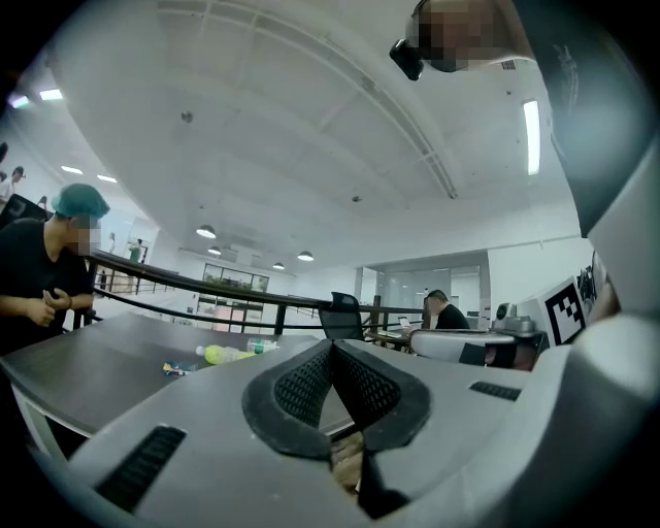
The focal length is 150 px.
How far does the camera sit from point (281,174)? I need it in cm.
332.7 centimetres.

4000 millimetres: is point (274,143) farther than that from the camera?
No.

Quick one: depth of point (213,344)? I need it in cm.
55.9 centimetres.

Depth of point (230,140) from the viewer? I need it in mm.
2301 millimetres.

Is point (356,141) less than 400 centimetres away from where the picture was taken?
Yes.

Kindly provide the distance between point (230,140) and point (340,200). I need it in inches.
117.7 inches.

